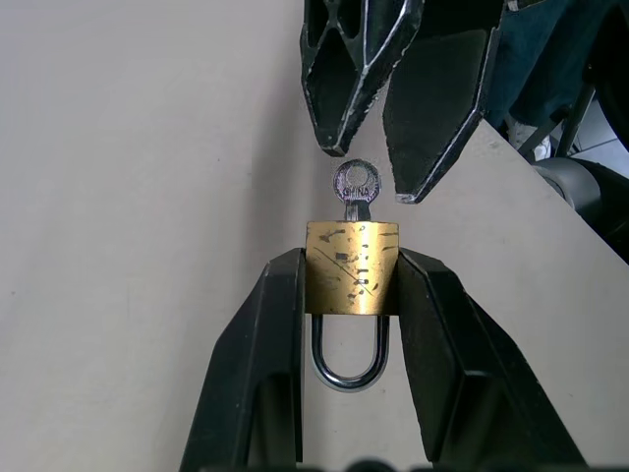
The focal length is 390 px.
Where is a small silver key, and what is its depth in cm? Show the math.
Pixel: (357, 177)
Endpoints: (335, 190), (378, 190)
Apparent span = 378 - 335 = 43 px
Actual span ≈ 1.2 cm
Depth = focal length · actual span / apparent span = 390 · 1.2 / 43 = 10.9 cm
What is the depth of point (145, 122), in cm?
24.3
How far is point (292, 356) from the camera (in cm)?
6.1
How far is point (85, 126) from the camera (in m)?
0.239
